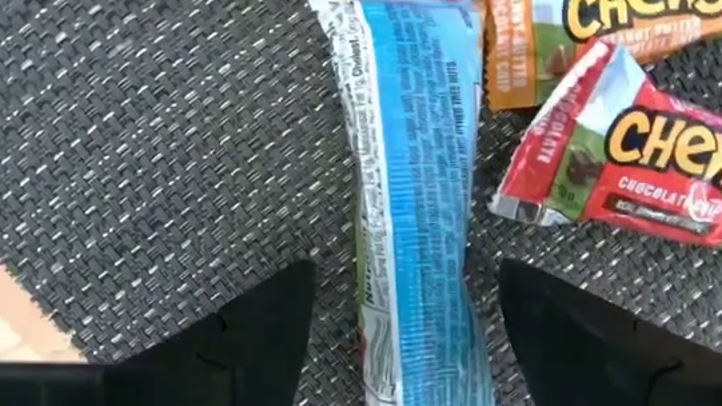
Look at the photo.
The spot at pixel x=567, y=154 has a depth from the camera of 9.7 centimeters.
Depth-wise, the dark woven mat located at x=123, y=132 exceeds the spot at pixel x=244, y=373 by 3.6 centimeters.
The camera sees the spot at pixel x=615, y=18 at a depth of 9.4 centimeters.
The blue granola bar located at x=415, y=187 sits 8.8 centimeters from the camera.
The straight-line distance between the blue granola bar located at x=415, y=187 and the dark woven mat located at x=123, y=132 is 6.9 centimeters.
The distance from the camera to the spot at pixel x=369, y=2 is 9.1 centimeters.
